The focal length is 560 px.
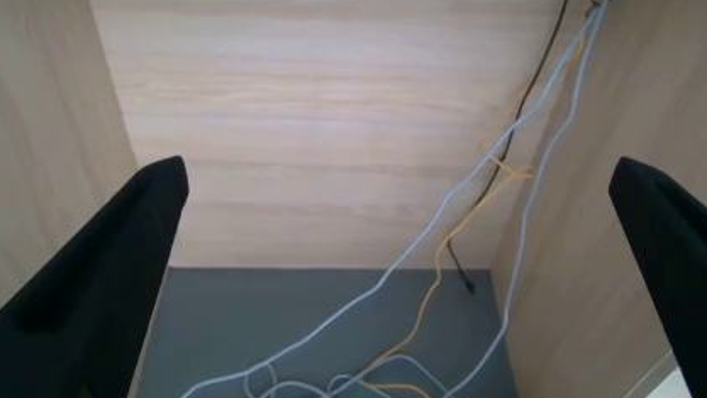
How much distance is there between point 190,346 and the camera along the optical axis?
1147mm

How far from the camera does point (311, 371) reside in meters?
1.123

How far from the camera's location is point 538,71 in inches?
35.77

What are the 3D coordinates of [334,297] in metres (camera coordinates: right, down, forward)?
(-0.037, 0.214, 1.227)

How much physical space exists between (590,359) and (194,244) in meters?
0.787

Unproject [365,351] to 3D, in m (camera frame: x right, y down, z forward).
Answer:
(0.027, 0.311, 1.153)

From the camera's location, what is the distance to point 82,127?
31.34 inches

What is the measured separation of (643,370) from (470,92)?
0.487 metres

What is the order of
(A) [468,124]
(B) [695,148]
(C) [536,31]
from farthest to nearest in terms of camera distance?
(A) [468,124] → (C) [536,31] → (B) [695,148]

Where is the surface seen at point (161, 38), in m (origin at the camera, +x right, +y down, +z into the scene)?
(-0.284, -0.239, 0.858)

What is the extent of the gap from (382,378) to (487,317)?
265 millimetres

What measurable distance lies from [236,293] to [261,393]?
8.87 inches

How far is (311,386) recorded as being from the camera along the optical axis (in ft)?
3.626

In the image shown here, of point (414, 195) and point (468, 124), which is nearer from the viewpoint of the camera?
point (468, 124)

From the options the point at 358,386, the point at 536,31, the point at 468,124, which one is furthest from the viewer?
the point at 358,386

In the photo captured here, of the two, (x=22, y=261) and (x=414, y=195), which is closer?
(x=22, y=261)

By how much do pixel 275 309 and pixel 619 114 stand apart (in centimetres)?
76.4

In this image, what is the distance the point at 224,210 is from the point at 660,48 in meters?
0.794

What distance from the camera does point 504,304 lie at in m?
1.190

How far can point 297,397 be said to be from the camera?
108.9cm

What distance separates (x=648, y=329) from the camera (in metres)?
0.708

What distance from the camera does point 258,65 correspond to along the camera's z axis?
0.899m

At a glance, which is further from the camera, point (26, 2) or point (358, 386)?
point (358, 386)
